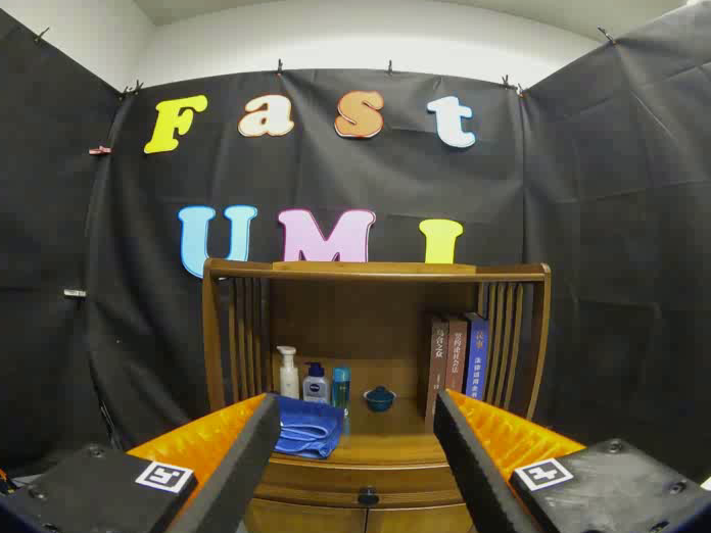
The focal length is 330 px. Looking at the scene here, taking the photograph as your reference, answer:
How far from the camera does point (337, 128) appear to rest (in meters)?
1.229

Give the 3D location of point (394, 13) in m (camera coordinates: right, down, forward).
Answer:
(0.227, -1.701, 1.405)

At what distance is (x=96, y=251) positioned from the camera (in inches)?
42.97

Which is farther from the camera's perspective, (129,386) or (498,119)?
(498,119)

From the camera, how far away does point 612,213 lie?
2.692ft

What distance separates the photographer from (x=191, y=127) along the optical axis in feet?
3.976

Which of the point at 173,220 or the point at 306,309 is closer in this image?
the point at 306,309

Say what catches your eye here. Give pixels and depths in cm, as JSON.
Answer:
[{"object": "folded blue cloth", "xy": [310, 430], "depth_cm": 52.3}, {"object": "countertop", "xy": [403, 449], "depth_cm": 53.3}, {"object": "little blue bowl", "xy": [378, 399], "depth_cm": 70.1}, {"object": "small dark knob", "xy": [367, 495], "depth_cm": 43.8}]

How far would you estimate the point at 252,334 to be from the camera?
2.296ft

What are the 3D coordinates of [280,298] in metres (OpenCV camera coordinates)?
(-0.190, 0.094, 0.829)

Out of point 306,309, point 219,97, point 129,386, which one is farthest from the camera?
point 219,97

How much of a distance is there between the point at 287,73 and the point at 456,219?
3.518ft

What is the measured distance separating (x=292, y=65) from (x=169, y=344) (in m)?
1.527

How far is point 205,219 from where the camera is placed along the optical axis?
115.3 centimetres

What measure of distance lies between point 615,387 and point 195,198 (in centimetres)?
163.6

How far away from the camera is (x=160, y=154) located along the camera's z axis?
3.878 ft

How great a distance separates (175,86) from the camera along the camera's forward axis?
124.5 centimetres

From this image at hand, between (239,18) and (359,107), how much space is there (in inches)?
47.81
